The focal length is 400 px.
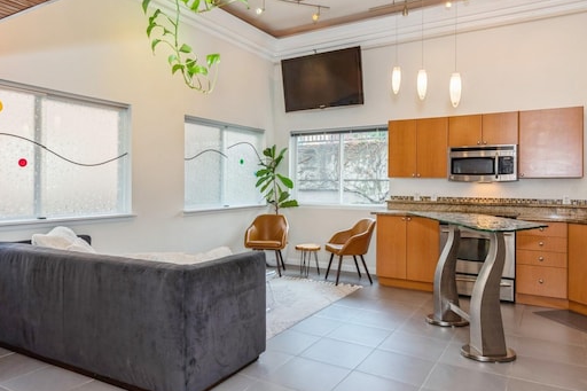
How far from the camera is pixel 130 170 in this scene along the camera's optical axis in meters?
4.45

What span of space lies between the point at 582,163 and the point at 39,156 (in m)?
5.66

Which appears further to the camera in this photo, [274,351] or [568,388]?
[274,351]

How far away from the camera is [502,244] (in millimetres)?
3118

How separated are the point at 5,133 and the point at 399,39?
4.89m

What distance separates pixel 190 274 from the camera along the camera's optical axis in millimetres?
2399

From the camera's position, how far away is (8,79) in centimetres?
340

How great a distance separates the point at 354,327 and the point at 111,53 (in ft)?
12.1

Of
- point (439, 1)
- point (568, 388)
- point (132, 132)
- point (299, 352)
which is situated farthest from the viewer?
point (439, 1)

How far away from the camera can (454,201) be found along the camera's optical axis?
17.6ft

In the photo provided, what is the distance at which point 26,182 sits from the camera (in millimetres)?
3639

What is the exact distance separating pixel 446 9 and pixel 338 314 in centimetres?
412

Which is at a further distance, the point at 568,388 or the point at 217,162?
the point at 217,162

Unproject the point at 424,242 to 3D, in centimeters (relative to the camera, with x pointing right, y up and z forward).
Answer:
(163, -58, 504)

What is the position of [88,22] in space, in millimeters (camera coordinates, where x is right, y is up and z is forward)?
(-2022, 1711, 3958)

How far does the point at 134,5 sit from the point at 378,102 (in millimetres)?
3477

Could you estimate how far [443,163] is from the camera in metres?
5.28

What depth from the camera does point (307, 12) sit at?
18.7 ft

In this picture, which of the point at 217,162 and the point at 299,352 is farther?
the point at 217,162

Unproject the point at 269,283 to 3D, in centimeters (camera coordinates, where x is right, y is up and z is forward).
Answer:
(-30, -112, 519)

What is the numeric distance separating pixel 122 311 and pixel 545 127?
4.77 metres

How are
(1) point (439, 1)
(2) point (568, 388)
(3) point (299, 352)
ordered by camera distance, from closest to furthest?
(2) point (568, 388) < (3) point (299, 352) < (1) point (439, 1)

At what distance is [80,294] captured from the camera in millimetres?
2696
